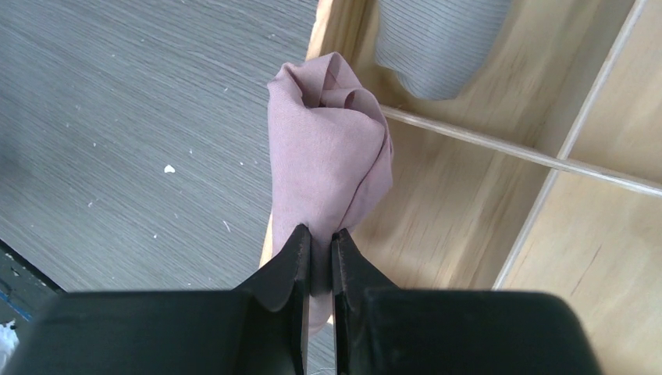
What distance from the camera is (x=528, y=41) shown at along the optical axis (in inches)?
6.32

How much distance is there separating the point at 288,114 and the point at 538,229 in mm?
144

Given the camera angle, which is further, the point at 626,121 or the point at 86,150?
the point at 86,150

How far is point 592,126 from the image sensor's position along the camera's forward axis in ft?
0.517

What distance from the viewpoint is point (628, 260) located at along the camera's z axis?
16.4cm

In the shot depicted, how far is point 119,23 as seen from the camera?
0.249 meters

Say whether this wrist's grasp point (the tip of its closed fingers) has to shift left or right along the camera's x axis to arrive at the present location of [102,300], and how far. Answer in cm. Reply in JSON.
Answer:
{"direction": "left", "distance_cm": 2.0}

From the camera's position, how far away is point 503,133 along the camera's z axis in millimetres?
172

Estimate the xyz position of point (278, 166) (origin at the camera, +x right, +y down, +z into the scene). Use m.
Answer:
(-0.019, -0.010, 0.132)

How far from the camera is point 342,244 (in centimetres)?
11.5

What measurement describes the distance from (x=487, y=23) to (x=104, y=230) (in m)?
0.334

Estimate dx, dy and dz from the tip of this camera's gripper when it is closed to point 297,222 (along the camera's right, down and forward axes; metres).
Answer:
(-0.008, -0.006, -0.016)

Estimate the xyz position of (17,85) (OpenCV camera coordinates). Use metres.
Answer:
(-0.282, -0.097, 0.305)

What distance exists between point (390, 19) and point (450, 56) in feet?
0.097

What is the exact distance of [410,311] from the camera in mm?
33

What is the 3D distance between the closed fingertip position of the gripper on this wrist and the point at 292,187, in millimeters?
29

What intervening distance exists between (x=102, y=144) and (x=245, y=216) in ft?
0.482

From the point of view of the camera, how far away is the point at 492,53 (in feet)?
0.547

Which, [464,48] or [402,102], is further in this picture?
[402,102]

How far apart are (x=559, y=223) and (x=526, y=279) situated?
0.035 meters

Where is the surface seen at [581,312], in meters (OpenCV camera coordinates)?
(0.134, 0.064, 0.176)

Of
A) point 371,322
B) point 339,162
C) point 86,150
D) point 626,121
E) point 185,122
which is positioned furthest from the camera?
point 86,150

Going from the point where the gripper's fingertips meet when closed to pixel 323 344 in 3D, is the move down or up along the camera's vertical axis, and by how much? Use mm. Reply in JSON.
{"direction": "down", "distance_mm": 94}

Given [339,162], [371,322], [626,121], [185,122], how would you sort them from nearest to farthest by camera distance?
1. [371,322]
2. [339,162]
3. [626,121]
4. [185,122]

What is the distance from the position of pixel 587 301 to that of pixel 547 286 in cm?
1.9

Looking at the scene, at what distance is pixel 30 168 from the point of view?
0.324 metres

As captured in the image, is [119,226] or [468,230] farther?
[119,226]
